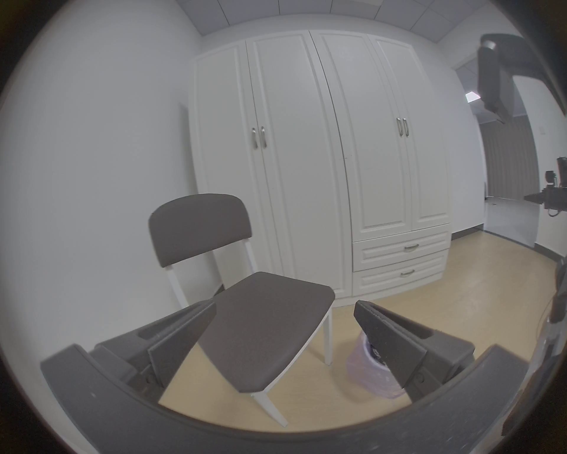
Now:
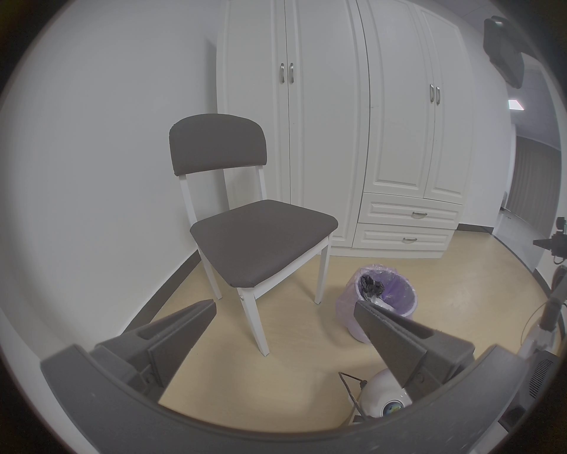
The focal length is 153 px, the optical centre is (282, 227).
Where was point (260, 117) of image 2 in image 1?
[240, 188]
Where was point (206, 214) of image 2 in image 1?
[198, 288]
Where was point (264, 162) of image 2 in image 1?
[249, 235]
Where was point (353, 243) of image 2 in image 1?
[352, 292]
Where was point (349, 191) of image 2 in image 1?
[338, 245]
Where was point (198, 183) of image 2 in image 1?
hidden
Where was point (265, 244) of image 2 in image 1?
[266, 340]
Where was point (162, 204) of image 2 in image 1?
[152, 284]
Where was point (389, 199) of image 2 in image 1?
[378, 242]
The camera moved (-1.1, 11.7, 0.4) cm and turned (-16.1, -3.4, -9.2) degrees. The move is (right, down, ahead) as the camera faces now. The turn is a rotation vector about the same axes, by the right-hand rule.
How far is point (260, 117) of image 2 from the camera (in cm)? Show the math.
Match in image 1: (240, 188)
Lens distortion: too large to triangulate
Depth: about 67.5 cm
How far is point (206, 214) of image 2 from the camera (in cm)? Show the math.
Match in image 1: (198, 288)
Lens distortion: too large to triangulate
Depth: about 101.3 cm
